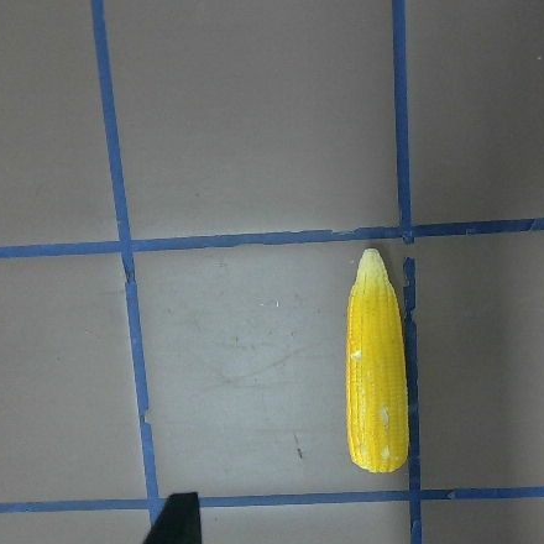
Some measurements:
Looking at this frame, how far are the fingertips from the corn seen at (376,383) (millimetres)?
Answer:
~293 millimetres.
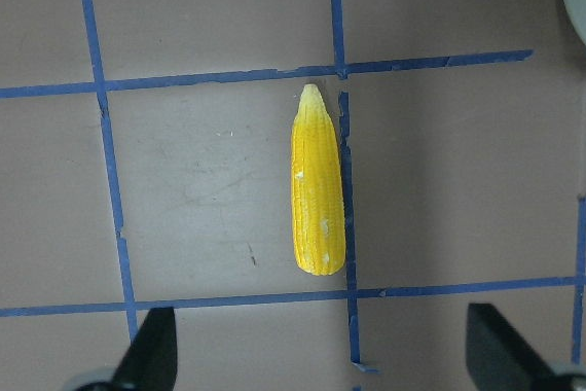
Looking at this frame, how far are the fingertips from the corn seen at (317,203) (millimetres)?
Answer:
~281 millimetres.
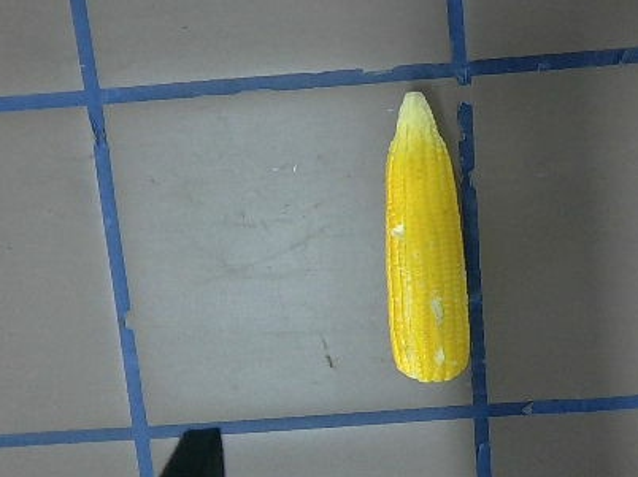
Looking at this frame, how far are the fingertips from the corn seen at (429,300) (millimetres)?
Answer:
~289 millimetres.
